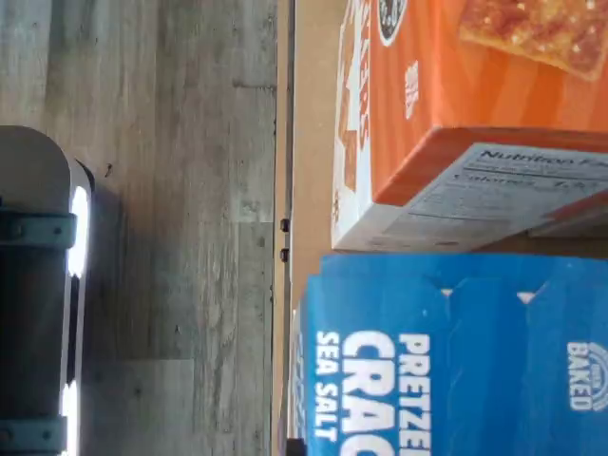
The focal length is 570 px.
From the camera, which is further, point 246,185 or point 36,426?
point 246,185

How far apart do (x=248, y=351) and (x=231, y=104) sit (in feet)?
1.49

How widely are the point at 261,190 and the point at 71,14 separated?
479 mm

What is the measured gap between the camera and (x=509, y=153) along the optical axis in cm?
14.0

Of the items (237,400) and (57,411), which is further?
(237,400)

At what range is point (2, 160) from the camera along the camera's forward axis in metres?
0.69

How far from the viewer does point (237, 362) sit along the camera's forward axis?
1.00m

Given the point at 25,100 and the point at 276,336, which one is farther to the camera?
the point at 25,100

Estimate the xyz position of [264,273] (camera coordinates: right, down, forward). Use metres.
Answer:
(-0.085, 0.062, 1.025)

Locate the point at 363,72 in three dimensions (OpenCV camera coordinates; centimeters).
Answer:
(2.0, -6.5, 22.7)

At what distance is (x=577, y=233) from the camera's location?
1.047ft

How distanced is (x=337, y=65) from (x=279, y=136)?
26.36 inches

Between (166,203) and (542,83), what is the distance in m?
0.95

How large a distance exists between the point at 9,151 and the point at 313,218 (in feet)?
1.72

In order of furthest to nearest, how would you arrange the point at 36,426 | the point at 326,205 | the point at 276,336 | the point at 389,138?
1. the point at 276,336
2. the point at 36,426
3. the point at 326,205
4. the point at 389,138

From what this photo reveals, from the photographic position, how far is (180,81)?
1.06m

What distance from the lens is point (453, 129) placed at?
12.8 centimetres

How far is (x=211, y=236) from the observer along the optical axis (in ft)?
3.37

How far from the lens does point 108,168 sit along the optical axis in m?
1.03

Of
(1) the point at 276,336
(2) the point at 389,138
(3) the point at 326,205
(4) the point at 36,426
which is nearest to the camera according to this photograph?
(2) the point at 389,138

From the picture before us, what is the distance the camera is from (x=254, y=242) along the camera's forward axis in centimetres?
103.2

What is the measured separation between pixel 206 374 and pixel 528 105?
930 mm

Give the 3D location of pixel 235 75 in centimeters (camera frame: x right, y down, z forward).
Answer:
(-14.4, -30.5, 107.6)
